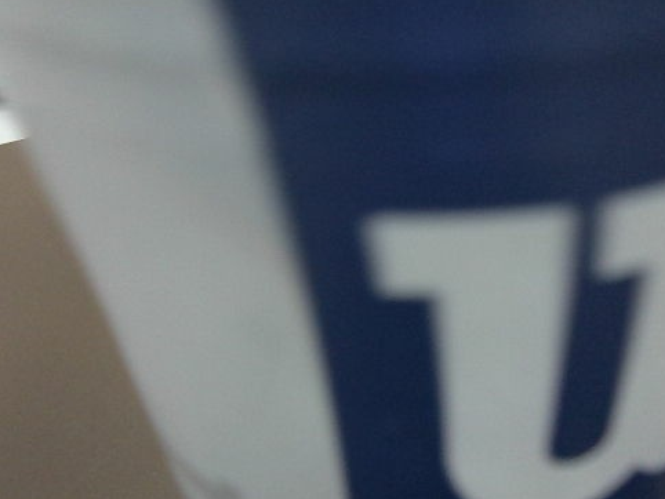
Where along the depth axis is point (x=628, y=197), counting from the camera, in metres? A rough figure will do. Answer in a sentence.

From the lens, point (x=628, y=197) is about 0.13 m away.

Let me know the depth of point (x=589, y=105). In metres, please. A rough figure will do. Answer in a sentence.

From where the picture was taken, point (x=589, y=105) is about 0.11 m away.

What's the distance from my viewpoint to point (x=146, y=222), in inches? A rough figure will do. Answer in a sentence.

Point (x=146, y=222) has a depth from the camera of 6 in.

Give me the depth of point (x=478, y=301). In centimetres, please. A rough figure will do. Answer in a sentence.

Point (x=478, y=301) sits 11 cm from the camera.

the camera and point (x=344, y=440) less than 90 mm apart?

no

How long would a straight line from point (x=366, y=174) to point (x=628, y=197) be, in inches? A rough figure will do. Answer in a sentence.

The straight-line distance between point (x=366, y=174) and point (x=628, y=197) is 2 in.

